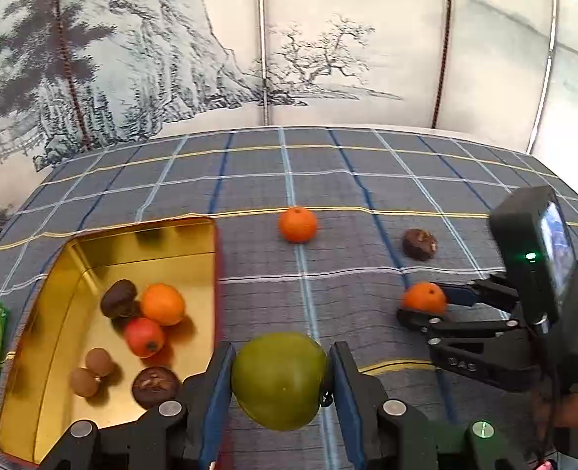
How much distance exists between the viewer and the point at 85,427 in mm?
55

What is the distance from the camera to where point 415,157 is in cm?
54.6

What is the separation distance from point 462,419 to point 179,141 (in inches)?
26.34

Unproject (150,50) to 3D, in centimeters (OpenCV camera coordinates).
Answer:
(-32.8, -46.2, 59.5)

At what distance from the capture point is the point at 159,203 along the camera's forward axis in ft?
1.349

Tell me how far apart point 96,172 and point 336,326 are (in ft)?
1.829

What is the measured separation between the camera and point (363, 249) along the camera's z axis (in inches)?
12.94

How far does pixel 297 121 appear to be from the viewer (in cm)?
79.5

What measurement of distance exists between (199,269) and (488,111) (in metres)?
0.999

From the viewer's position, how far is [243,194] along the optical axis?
0.421 m

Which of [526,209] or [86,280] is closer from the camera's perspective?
[526,209]

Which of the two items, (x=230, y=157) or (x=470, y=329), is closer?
(x=470, y=329)

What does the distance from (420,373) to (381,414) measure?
0.574ft

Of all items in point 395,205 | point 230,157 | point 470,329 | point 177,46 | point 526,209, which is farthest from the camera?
point 177,46

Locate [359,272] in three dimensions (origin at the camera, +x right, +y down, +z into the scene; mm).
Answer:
(71, 36, 302)

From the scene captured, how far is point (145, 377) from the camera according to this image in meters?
0.185

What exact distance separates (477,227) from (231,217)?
0.334 m

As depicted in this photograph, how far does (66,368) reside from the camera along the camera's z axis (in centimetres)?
20.5

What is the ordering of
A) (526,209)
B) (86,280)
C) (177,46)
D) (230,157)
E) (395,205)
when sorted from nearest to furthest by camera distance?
(526,209)
(86,280)
(395,205)
(230,157)
(177,46)

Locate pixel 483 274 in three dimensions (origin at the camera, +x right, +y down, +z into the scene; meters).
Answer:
(0.226, 0.038, 0.301)

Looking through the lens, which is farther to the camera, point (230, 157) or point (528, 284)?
point (230, 157)

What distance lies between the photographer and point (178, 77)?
0.659m

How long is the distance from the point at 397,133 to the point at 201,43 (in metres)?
0.515
